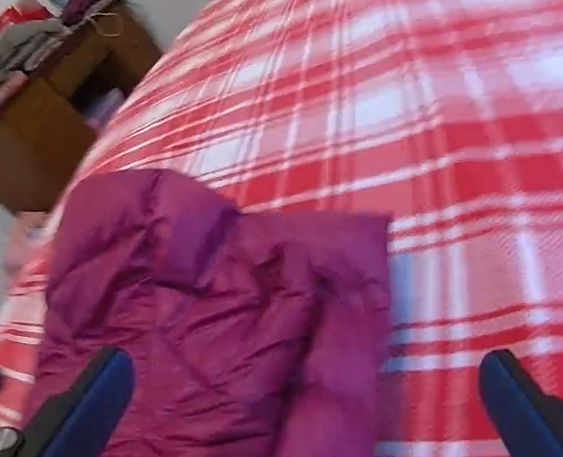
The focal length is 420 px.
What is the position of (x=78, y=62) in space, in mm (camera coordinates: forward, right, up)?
(1629, -937, 759)

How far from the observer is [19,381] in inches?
12.34

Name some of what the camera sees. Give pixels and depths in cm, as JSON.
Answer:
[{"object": "jacket", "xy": [219, 347], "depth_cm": 18.6}]

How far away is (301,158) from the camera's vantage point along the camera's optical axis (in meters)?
0.310

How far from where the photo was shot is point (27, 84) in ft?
4.514

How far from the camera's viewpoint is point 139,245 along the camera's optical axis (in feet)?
0.747

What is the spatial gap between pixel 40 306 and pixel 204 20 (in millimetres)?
791

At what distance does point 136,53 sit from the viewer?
76.58 inches

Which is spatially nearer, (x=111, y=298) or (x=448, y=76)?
(x=111, y=298)

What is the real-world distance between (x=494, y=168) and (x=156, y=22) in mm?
2285

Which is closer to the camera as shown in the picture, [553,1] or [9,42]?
[553,1]

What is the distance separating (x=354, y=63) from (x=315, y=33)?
0.135 meters

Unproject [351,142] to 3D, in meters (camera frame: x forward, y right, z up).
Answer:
(0.291, 0.050, 0.062)

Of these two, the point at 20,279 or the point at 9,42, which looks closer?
the point at 20,279

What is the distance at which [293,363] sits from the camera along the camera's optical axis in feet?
0.555

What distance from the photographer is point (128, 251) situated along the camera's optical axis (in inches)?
9.04

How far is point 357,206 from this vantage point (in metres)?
0.246

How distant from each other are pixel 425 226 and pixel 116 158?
0.459 m
